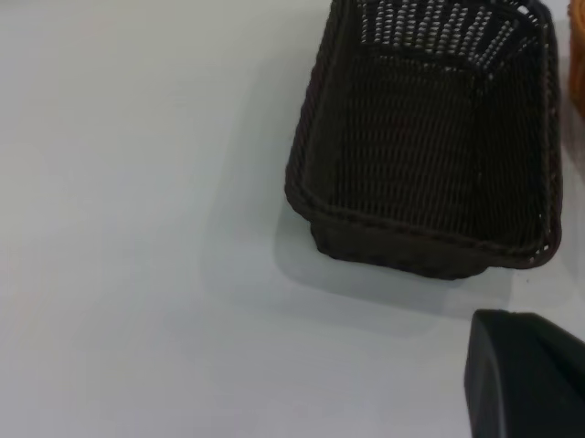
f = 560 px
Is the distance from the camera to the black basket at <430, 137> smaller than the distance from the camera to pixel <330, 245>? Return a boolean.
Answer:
false
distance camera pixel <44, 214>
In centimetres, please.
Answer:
about 52.7 cm
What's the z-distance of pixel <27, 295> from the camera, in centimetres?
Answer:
about 48.7 cm
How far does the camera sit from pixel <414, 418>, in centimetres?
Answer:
about 43.5 cm
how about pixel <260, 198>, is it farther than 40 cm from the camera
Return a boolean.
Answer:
true
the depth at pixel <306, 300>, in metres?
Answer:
about 0.491 m
